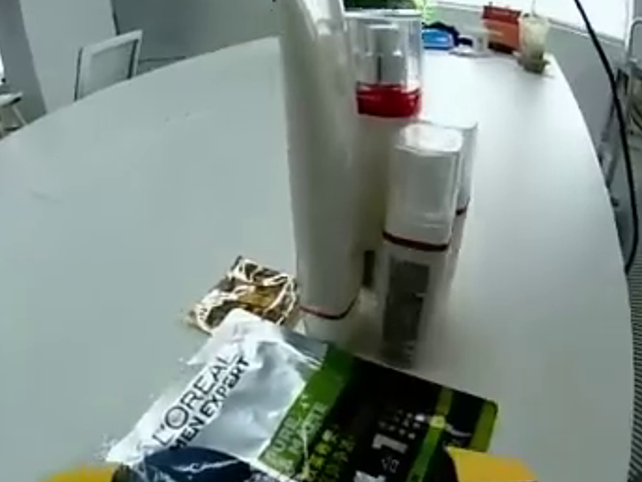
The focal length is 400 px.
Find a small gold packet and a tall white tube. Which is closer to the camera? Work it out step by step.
Small gold packet: pixel (258, 288), depth ~ 25.6 cm
Tall white tube: pixel (316, 58), depth ~ 12.2 cm
Comparison: 12.2 < 25.6
Answer: tall white tube
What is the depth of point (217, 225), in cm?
32.2
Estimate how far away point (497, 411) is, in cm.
16.6
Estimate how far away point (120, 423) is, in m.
0.188
